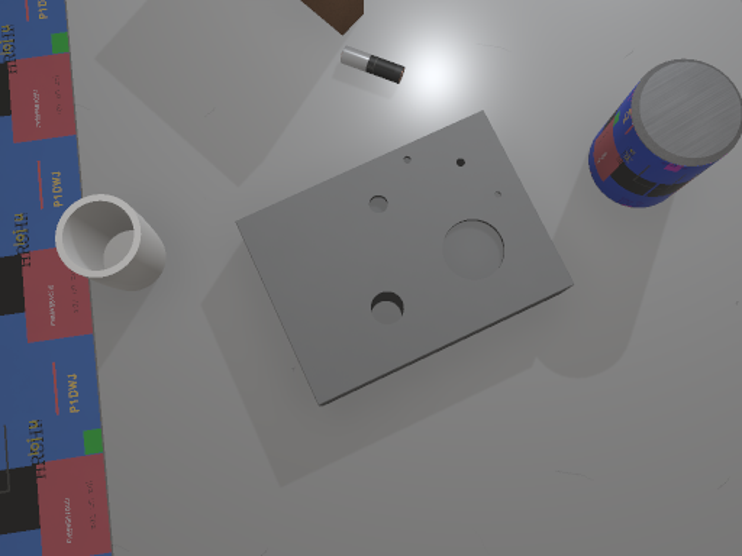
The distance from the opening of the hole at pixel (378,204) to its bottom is 6 millimetres.
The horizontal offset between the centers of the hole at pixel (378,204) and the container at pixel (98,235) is 191 millimetres.
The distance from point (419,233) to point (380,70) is 147 millimetres.
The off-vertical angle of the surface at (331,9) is 0 deg.
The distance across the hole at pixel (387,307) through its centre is 23 millimetres.
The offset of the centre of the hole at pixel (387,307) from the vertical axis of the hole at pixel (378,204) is 76 millimetres.
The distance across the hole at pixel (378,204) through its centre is 13 millimetres.
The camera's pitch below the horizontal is 80 deg.
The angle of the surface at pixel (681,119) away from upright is 90 deg.
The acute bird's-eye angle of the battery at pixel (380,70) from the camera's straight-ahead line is 68 deg.
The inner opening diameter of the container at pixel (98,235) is 48 millimetres.
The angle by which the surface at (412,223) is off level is 0 deg.
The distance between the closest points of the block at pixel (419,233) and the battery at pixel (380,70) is 60 millimetres.
